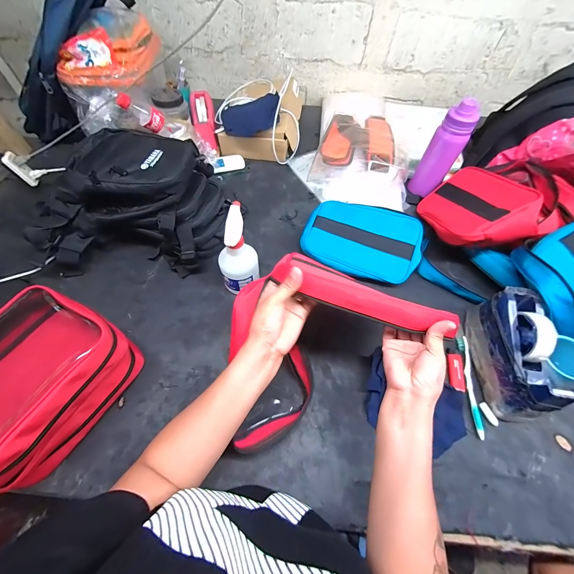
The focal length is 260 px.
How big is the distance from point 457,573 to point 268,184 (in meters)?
1.548

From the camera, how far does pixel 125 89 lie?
0.617 m

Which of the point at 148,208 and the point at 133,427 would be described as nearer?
the point at 133,427

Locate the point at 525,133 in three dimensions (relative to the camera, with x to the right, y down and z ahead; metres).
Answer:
(0.559, -0.361, 0.624)

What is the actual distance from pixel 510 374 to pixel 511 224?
28.0 cm

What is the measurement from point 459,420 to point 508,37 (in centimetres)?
115.1

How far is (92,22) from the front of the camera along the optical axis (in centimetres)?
67.4

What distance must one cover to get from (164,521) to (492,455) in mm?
503

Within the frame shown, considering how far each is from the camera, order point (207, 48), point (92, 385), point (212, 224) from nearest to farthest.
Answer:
1. point (92, 385)
2. point (212, 224)
3. point (207, 48)

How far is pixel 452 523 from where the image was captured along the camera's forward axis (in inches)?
15.65

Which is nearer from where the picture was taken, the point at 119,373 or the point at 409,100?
the point at 119,373

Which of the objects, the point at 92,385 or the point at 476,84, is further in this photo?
the point at 476,84

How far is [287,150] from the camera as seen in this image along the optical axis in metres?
0.826

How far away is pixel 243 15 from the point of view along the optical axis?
0.842 metres

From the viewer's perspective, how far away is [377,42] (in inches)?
34.33

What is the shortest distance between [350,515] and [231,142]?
2.988 ft

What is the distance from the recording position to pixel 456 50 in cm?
86.9

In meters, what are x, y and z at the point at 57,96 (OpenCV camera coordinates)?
(-0.620, -0.513, 0.685)

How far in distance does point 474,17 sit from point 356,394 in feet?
3.789

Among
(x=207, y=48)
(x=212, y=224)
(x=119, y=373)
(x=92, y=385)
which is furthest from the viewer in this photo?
(x=207, y=48)

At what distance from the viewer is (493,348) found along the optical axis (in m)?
0.481

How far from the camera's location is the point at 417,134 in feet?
2.696

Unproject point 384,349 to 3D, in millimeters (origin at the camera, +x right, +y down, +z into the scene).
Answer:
(132, 84, 358)
